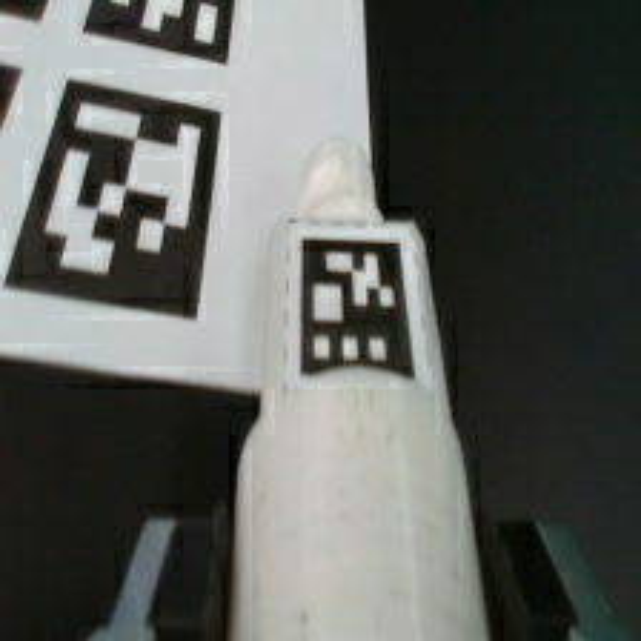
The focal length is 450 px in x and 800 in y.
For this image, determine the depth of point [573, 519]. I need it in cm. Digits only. 11.6
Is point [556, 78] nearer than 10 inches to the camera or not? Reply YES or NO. YES
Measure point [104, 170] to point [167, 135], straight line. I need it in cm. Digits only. 1.9
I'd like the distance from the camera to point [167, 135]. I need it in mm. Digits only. 138
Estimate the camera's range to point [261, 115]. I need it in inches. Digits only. 5.8
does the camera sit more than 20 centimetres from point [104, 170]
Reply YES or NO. NO
